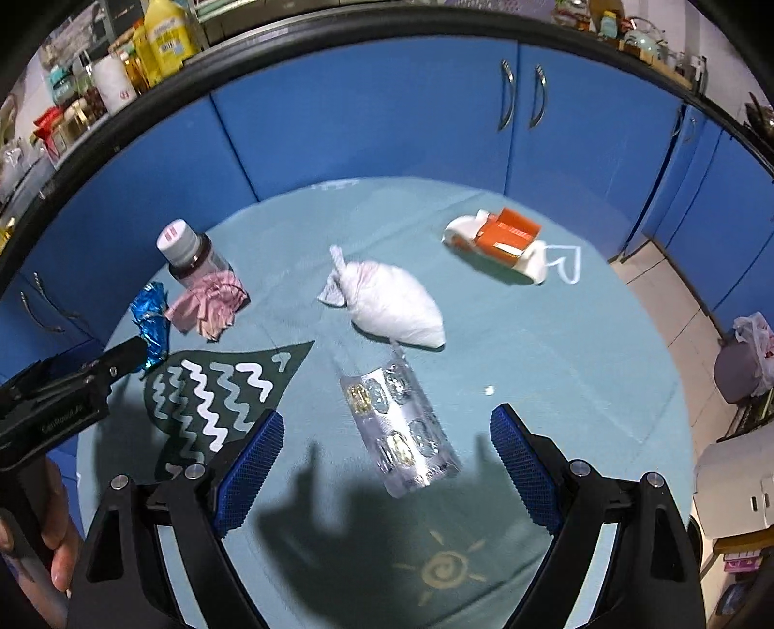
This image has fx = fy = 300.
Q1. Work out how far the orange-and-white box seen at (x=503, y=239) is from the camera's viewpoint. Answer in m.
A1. That's 0.18 m.

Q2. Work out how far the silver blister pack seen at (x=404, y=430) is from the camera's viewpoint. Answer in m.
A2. That's 0.16 m.

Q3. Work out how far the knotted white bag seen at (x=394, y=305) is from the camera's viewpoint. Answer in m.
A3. That's 0.17 m.

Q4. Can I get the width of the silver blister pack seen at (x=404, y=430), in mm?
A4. I'd put it at 43 mm.

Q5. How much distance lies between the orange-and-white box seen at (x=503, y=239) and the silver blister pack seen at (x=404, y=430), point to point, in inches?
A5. I get 5 in.

